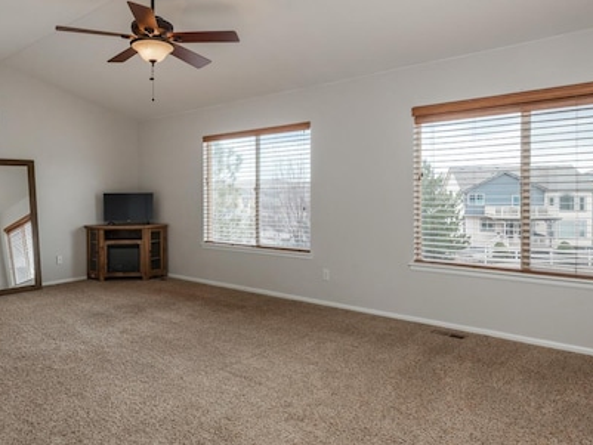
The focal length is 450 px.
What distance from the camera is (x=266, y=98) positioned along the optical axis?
18.9ft

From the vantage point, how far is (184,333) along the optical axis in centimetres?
423

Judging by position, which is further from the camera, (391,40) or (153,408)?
(391,40)

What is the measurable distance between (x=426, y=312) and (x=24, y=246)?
5.17 metres

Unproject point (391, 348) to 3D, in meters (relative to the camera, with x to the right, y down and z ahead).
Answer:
(0.78, 1.05, 3.95)

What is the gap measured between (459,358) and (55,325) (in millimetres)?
3731

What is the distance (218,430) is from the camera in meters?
2.52

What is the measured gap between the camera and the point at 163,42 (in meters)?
3.09

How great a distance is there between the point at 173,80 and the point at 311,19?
2377mm

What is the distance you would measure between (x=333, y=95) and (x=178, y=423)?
12.6 ft

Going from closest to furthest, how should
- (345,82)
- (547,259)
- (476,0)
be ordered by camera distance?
(476,0) → (547,259) → (345,82)

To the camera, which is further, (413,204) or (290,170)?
(290,170)

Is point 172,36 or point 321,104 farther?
point 321,104

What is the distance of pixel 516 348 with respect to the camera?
402 cm

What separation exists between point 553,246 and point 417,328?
4.54 ft

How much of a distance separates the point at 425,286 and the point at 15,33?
4933 mm

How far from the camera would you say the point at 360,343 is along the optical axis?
404cm

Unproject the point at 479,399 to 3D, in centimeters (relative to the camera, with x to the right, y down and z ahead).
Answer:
(114, 111, 304)

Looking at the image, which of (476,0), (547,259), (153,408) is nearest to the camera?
(153,408)

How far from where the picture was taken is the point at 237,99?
5.99 meters

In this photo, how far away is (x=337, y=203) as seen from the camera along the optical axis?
521 cm

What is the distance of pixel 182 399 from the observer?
2.88 m

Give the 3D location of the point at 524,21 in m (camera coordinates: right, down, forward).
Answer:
(1.80, -1.61, 3.68)
